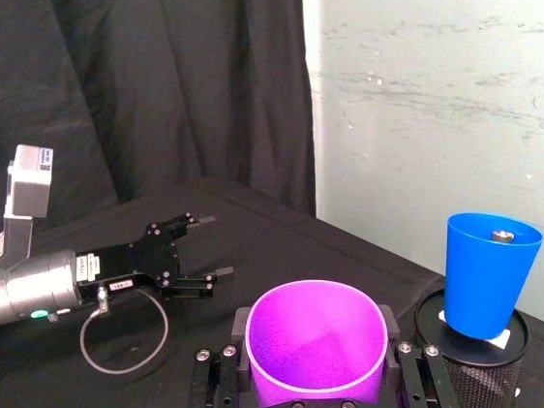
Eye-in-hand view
Input: Depth-wise, which is further back, pixel (422, 215) or the purple cup at (313, 342)?
Output: Pixel (422, 215).
Input: Depth-wise, which is further back, the blue cup at (490, 275) or pixel (377, 226)?
Output: Pixel (377, 226).
Input: Depth-wise, which is further back, pixel (109, 391) or pixel (300, 369)?
Output: Pixel (109, 391).
Input: Depth-wise, which is further back, pixel (230, 152) or pixel (522, 268)?
Output: Pixel (230, 152).
Input: Say the depth of pixel (271, 17). Give it in millimeters.
Output: 836 mm.
Input: Checking: how far is the blue cup at (490, 275) from the purple cup at (313, 342) in millimeters?
Output: 157 mm.
